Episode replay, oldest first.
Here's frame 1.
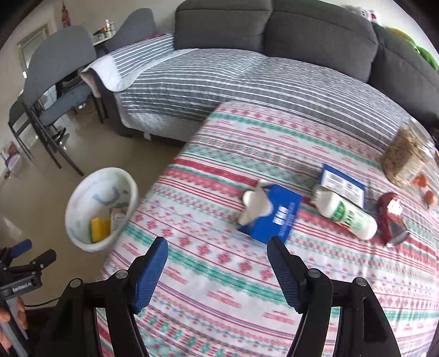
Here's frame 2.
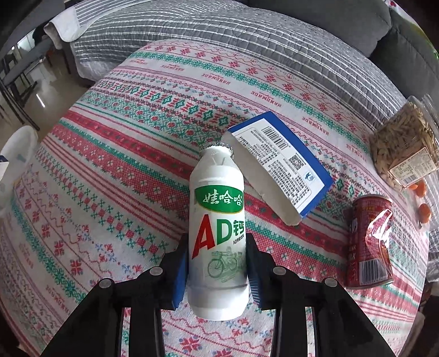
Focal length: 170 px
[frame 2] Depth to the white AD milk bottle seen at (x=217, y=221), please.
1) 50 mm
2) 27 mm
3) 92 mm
3)

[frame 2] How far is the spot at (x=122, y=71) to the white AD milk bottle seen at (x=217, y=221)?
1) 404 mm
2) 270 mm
2)

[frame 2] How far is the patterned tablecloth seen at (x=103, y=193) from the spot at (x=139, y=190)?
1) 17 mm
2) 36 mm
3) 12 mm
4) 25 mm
2)

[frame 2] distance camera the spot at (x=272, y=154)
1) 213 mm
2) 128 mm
2)

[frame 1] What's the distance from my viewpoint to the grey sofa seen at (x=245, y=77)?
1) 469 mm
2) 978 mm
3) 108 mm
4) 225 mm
1)

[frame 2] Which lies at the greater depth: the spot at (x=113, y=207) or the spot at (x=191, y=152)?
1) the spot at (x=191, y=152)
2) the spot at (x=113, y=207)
1)

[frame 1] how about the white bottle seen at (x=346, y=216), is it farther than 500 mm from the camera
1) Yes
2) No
2)

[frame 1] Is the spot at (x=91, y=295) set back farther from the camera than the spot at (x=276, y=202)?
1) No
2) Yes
1)

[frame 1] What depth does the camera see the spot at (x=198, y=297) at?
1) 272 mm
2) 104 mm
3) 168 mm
3)

